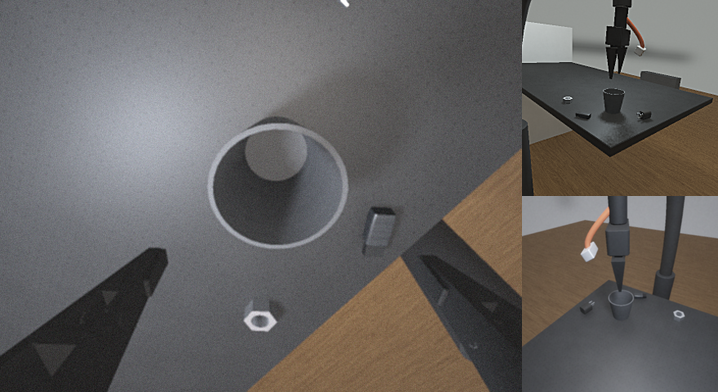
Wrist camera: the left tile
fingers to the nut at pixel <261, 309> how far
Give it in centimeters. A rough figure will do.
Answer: About 21 cm straight-line.
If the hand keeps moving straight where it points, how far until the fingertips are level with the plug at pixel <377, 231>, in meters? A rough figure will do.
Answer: Something like 0.12 m.
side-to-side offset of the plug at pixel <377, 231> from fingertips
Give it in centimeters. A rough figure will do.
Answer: 9 cm right or so.
